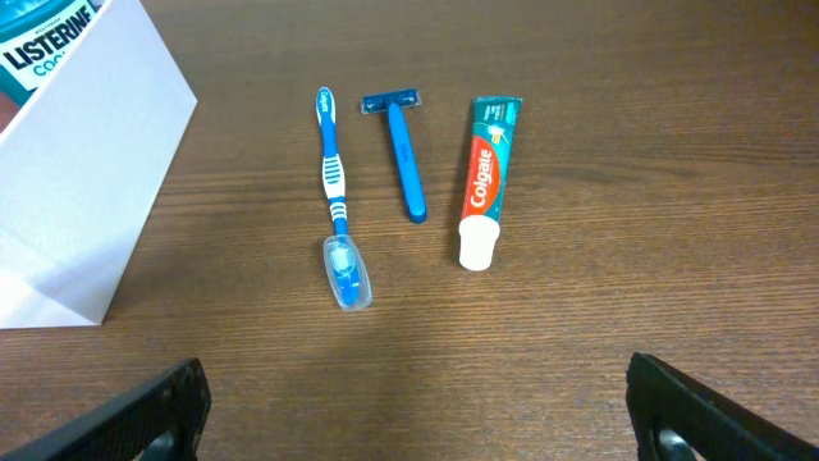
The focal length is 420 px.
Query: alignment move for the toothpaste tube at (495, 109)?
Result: Right: 2.4 inches, up: 1.1 inches.
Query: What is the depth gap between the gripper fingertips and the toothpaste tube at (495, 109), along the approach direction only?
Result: Approx. 8.6 inches.
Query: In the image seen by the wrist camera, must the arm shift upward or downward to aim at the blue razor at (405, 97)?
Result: Up.
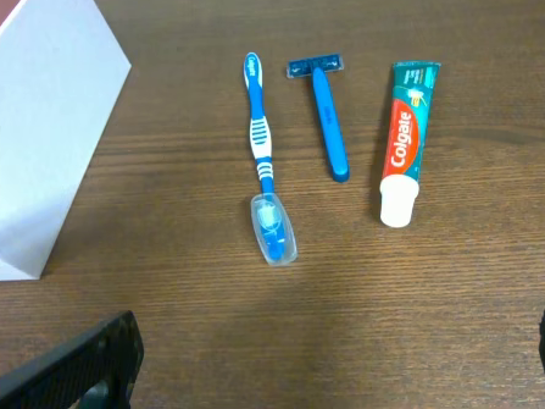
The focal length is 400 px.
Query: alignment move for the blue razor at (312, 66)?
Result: Left: 0.6 inches, up: 1.2 inches.
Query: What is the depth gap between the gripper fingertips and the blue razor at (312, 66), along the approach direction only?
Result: Approx. 9.5 inches.
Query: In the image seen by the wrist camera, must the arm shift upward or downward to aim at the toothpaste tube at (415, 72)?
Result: Up.
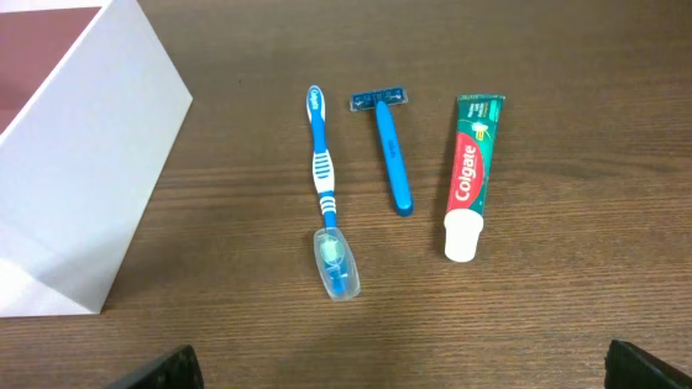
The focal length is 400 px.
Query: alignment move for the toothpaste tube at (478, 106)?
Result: Right: 2.4 inches, up: 1.1 inches.
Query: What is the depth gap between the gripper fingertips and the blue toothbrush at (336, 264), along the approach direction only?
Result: Approx. 4.2 inches.
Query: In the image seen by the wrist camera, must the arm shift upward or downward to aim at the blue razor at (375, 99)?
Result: Up.
